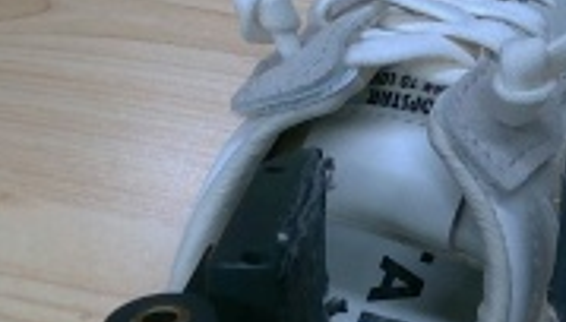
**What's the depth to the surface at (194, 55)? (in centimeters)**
20.1 cm

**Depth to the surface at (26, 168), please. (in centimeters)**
19.4 cm

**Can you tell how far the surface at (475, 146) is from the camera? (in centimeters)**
9.6 cm

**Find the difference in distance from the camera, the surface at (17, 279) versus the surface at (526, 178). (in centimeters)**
8.4 cm

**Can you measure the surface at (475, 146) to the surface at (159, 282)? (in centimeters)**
9.9 cm

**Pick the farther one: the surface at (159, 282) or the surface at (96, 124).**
the surface at (96, 124)

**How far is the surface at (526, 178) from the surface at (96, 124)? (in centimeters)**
13.3 cm

